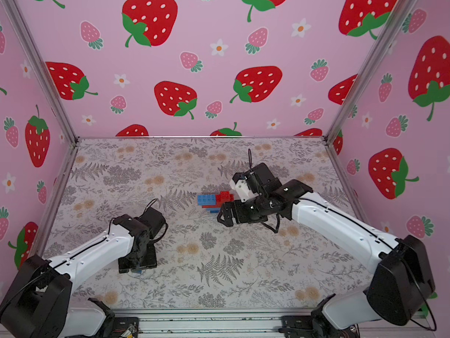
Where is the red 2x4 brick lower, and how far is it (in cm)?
(225, 197), 92.4 cm
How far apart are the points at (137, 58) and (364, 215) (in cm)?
103.9
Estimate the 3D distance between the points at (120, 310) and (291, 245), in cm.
58.9
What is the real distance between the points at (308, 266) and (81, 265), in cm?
71.7
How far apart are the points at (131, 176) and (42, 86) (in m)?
0.476
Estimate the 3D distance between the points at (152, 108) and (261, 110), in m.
0.468
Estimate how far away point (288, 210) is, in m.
0.581
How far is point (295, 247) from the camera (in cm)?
91.2
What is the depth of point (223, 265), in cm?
87.4
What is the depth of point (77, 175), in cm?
110.4
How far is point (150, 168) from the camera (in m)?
1.127
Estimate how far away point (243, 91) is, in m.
1.087
